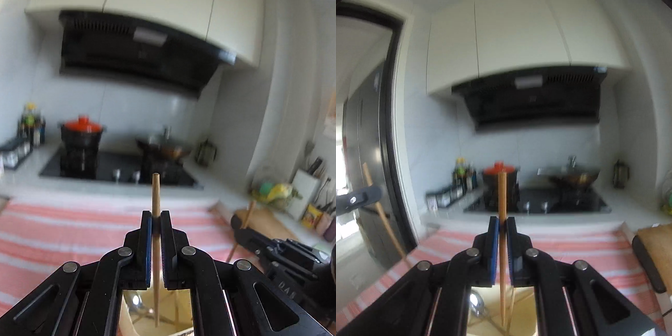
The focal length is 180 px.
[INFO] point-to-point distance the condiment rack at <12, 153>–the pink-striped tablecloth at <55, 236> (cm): 42.9
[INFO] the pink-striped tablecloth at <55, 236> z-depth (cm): 39.6
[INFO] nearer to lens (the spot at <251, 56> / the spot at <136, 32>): spot at <136, 32>
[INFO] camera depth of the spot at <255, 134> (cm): 87.8
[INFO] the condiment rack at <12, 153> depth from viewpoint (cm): 51.6
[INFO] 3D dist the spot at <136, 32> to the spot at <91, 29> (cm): 22.4
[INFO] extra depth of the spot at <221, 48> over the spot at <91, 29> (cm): 12.6
